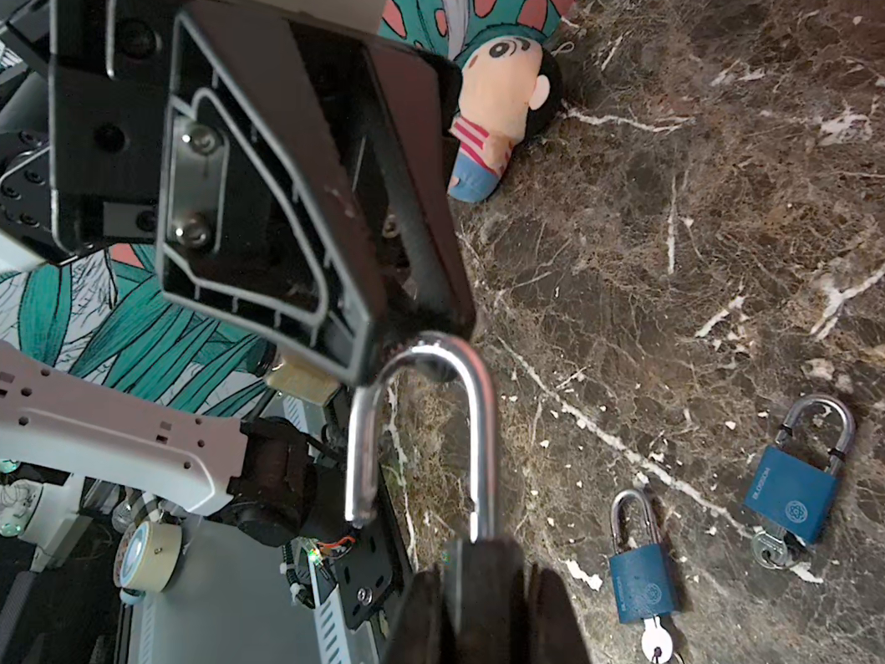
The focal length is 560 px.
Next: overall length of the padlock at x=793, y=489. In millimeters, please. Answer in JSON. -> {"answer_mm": 73}
